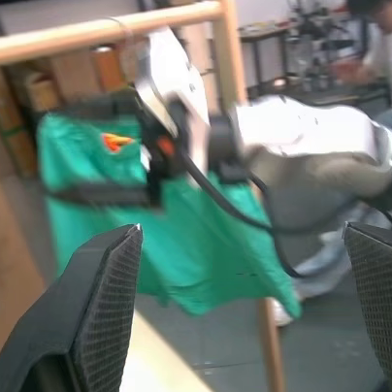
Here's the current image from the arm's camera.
Question: What's the depth of point (317,156) in this frame?
Answer: 31.5 cm

Question: distance camera point (99,273)
Answer: 7.5 cm

Question: For this image, determine the depth of point (129,32).
Answer: 50.6 cm

Question: Is point (237,168) at less than 20 cm from the camera? Yes or no?
Answer: no

Question: nearer the camera? point (107,364) or the shorts at (184,248)
Answer: point (107,364)

Question: Using depth, how far is point (107,364) from the shorts at (184,248)?
Answer: 52.6 cm

Question: Tell me: point (362,171) or point (54,359), which is nearer the camera?
Answer: point (54,359)

Question: Please compute the straight-line distance between point (362,171) and point (317,156).
Answer: 4.4 cm

